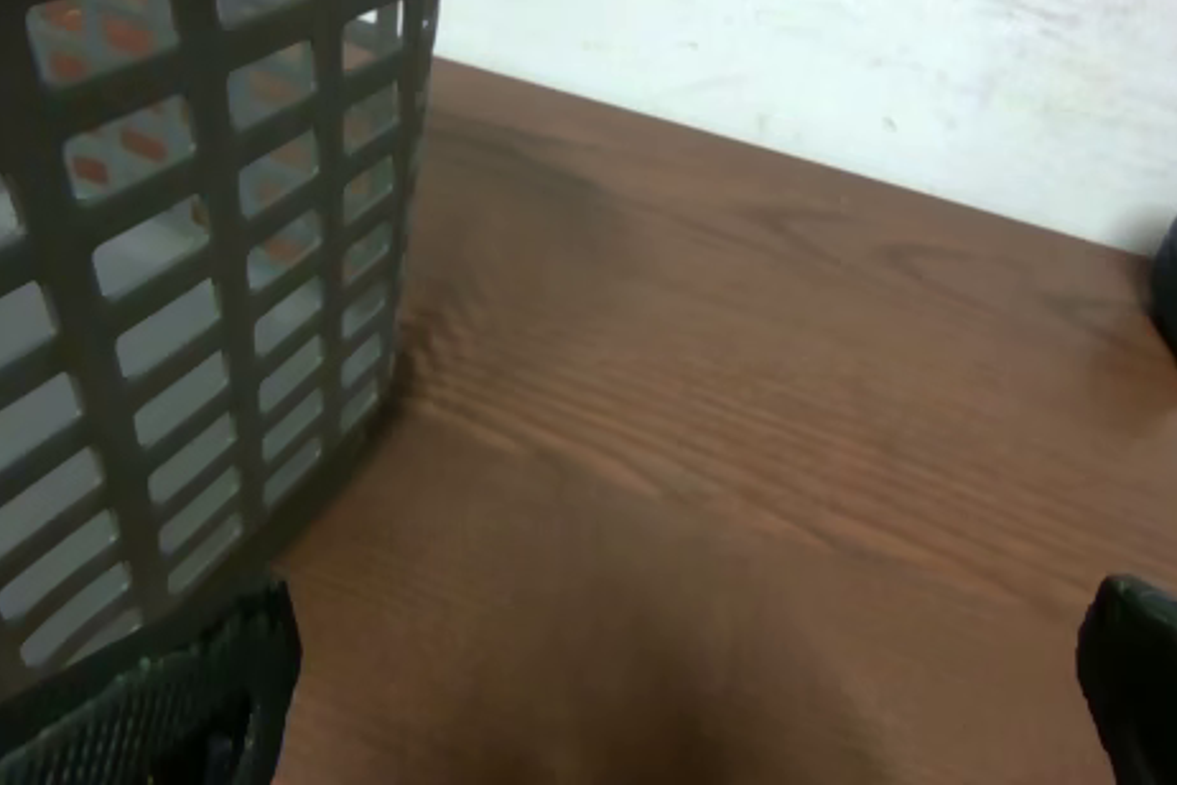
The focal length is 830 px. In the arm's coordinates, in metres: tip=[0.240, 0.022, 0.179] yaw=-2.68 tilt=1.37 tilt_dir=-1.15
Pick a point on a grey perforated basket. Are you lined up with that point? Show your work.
Grey perforated basket: at (164, 177)
Spot straight below the gripper: below the image
Error right in the image: about -0.102 m
Error up in the image: about 0.092 m
Image right, in the arm's axes = (cos(yaw), sin(yaw)) = (cos(-2.68), sin(-2.68)) = (-0.895, -0.445)
Image up, in the arm's axes = (-sin(yaw), cos(yaw)) = (0.445, -0.895)
Move = error right * image right + error up * image up = -0.102 * (-0.895, -0.445) + 0.092 * (0.445, -0.895) = (0.132, -0.037) m
New position = tip + move = (0.240, 0.022) + (0.132, -0.037) = (0.372, -0.015) m
Distance to move = sqrt(0.132^2 + (-0.037)^2) = 0.137 m
Lined up (within 0.02 m)? 0.137 >= 0.02, so no
